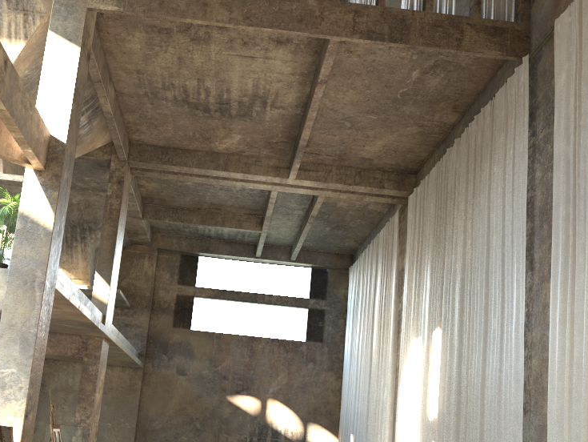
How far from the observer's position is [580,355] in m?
9.61

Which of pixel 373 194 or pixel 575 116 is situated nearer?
pixel 575 116

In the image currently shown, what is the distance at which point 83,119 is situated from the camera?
17404 millimetres

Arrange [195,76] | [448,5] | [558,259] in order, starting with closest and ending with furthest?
[558,259]
[448,5]
[195,76]

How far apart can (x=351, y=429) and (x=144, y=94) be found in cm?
1351

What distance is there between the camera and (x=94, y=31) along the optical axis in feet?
46.8

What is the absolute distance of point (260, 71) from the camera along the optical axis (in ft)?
51.2

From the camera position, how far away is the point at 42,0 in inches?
522

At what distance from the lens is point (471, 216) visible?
14.7 metres

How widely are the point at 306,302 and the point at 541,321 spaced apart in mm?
17822

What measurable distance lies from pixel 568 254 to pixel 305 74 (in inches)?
287

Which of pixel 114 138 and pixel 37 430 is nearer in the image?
pixel 114 138

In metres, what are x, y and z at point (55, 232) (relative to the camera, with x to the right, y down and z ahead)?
(-4.01, 0.19, 11.66)

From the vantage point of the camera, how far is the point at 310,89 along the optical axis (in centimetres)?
1611

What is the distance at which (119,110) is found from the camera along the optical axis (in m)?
17.8

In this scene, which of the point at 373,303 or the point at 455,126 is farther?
the point at 373,303

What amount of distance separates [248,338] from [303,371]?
2600mm

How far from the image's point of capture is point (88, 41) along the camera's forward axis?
13.0m

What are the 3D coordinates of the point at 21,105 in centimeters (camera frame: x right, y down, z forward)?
(-397, -168, 1024)

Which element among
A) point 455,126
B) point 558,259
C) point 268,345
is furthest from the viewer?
point 268,345

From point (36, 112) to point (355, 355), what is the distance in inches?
657

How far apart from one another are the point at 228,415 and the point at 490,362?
1633cm

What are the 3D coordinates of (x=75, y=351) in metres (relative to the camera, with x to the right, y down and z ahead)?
(-5.75, 3.40, 17.95)
